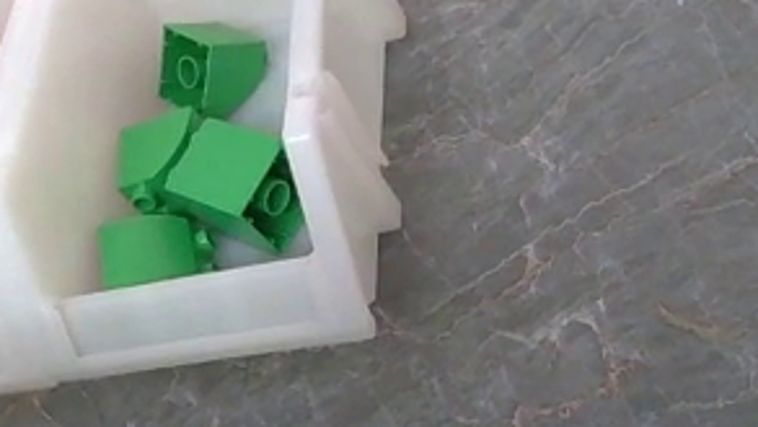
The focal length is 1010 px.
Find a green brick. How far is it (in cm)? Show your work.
Position in the image: (156, 244)
Opposite edges: (102, 256), (209, 238)
Size in the image = sqrt((209 - 102)^2 + (256 - 238)^2) = 109 px
Real size ≈ 3.9 cm
Depth = focal length * real size / size in the image = 1010 * 3.9 / 109 = 36.1 cm
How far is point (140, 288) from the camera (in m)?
0.328
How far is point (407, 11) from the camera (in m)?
0.411
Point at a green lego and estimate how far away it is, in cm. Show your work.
Position in the image: (213, 63)
Opposite edges: (161, 65), (261, 74)
Size in the image = sqrt((261 - 161)^2 + (74 - 65)^2) = 100 px
Real size ≈ 4.2 cm
Depth = focal length * real size / size in the image = 1010 * 4.2 / 100 = 42.4 cm
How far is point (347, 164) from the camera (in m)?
0.311
